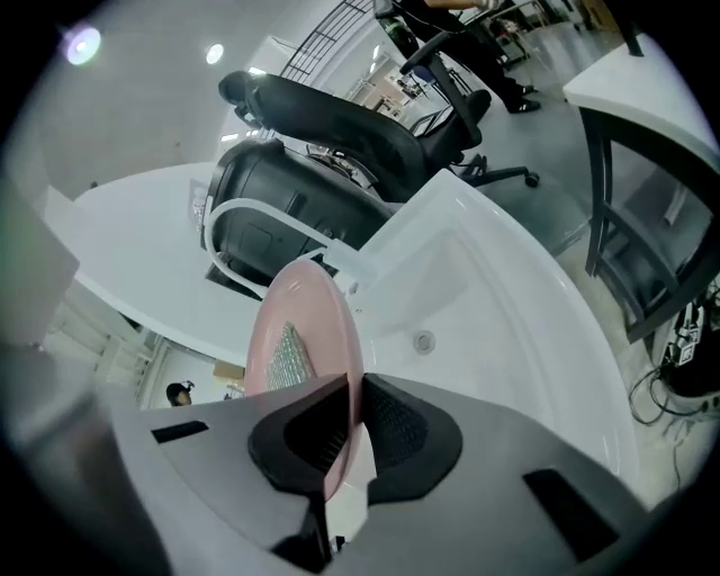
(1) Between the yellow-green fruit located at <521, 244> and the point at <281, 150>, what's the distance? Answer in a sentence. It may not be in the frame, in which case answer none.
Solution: none
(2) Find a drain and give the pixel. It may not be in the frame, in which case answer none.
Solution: <424, 339>
